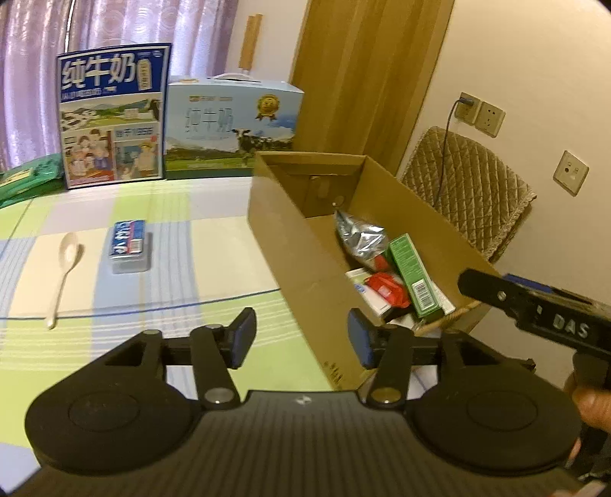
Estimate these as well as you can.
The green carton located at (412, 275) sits 34.3 cm from the camera.
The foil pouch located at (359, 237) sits 43.3 cm from the camera.
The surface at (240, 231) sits 45.8 cm from the camera.
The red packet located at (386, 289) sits 33.5 cm from the camera.
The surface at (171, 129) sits 46.8 cm from the camera.
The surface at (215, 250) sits 41.3 cm from the camera.
